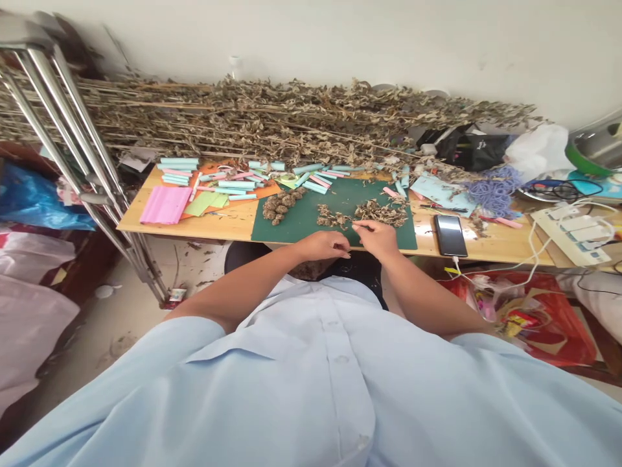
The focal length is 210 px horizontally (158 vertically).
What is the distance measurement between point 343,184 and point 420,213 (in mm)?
255

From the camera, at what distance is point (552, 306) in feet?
2.904

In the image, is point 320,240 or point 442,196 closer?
point 320,240

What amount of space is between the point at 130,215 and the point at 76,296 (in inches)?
36.05

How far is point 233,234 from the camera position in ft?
1.737

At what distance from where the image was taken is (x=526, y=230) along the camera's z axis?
64.9cm

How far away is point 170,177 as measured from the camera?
0.585 meters

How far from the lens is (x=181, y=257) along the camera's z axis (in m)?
1.188

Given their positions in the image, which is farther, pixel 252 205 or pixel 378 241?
pixel 252 205

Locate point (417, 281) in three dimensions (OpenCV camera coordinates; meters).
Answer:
(0.212, 0.127, 0.412)

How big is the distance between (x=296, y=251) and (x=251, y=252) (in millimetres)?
282

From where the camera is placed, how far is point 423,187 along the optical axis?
2.110 ft

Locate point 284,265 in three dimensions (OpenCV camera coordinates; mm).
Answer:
(-53, 87, 418)

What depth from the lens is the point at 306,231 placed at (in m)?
0.546

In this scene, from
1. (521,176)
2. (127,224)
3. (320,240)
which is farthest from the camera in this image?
(521,176)

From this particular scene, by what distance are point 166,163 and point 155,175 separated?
5.6 centimetres

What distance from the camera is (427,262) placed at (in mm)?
1300

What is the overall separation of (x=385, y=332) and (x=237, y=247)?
1.706 feet

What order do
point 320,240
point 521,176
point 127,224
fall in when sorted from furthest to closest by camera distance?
1. point 521,176
2. point 127,224
3. point 320,240

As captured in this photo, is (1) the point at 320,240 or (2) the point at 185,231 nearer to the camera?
(1) the point at 320,240

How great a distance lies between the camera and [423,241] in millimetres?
580

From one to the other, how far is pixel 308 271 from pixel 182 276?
28.17 inches

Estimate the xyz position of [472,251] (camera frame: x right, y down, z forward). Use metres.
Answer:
(0.451, 0.067, 0.581)
